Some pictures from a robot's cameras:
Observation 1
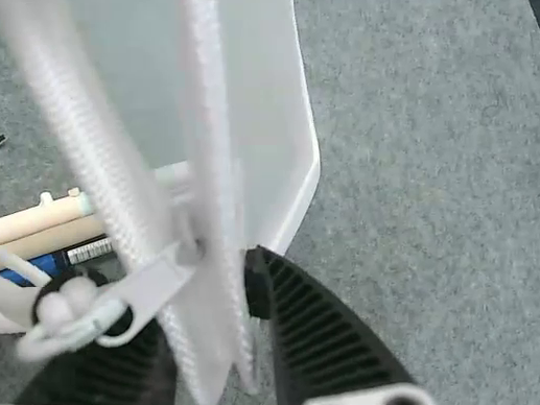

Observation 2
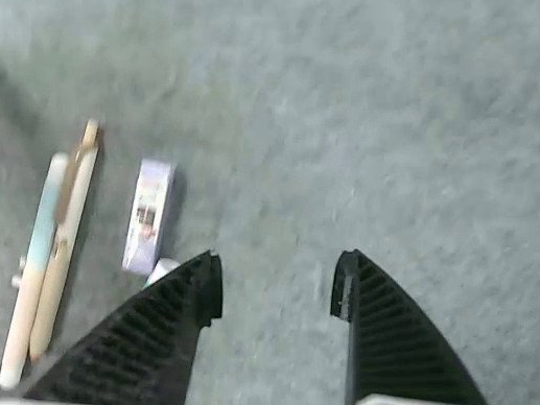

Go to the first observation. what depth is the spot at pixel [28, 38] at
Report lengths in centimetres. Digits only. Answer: 7.8
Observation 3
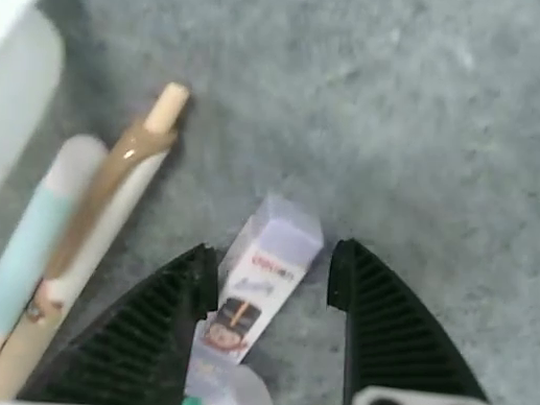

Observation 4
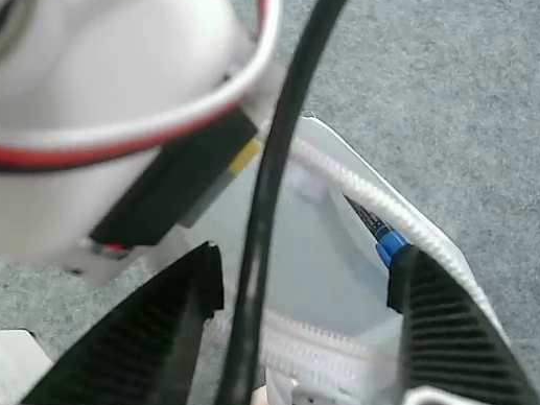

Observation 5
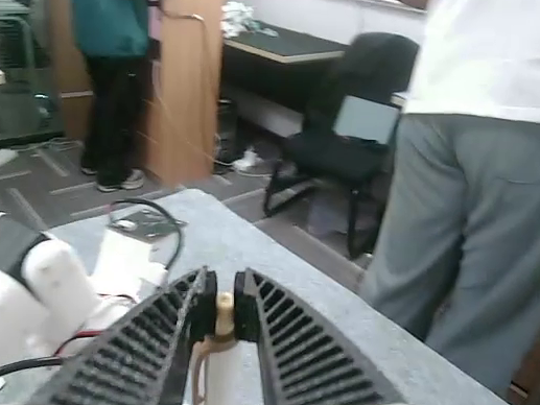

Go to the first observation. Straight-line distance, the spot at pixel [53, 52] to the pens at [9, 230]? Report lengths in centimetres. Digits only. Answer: 15.5
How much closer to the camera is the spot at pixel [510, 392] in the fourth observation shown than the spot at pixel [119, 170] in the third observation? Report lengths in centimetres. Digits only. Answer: 3.1
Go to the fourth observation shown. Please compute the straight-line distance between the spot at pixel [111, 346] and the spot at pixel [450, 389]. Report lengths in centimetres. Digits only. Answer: 6.3
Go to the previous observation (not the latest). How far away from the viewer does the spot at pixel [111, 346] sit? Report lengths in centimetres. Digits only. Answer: 9.3
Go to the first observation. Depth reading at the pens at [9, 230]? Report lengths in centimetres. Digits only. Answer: 20.8
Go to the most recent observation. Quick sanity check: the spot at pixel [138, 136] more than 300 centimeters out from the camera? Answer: no
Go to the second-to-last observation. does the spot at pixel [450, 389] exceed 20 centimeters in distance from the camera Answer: no
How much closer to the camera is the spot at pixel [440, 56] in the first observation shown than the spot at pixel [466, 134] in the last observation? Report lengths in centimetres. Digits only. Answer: 44.0
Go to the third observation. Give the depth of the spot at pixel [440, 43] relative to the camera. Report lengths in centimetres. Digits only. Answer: 10.8
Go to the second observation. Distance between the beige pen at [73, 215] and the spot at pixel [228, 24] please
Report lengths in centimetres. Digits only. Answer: 12.9
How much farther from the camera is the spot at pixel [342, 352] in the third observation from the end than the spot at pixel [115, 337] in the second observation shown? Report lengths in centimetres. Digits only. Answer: 5.0
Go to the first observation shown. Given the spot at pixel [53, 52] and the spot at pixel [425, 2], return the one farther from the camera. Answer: spot at pixel [425, 2]
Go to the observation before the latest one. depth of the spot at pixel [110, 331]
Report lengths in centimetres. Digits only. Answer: 9.6
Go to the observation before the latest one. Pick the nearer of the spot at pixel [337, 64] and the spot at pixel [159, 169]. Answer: spot at pixel [159, 169]
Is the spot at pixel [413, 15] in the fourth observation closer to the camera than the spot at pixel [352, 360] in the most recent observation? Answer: no
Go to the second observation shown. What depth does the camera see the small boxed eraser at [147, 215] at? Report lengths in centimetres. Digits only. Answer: 24.4
